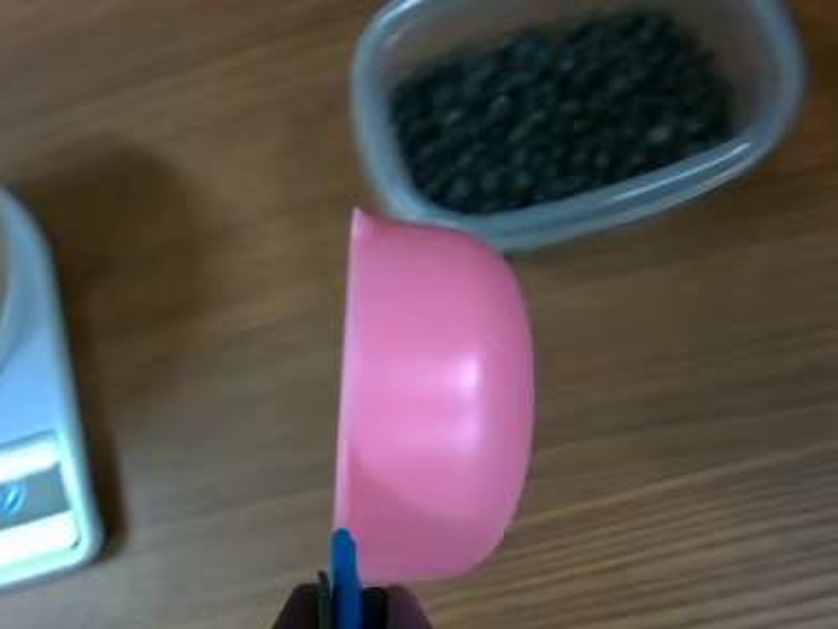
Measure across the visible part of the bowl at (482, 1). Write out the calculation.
Real span: about 16.3 cm
Edges: (353, 107), (795, 107)
Span in pixels = 795 - 353 = 442 px
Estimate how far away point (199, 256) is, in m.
0.36
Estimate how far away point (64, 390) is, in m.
0.34
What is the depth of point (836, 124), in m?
0.32
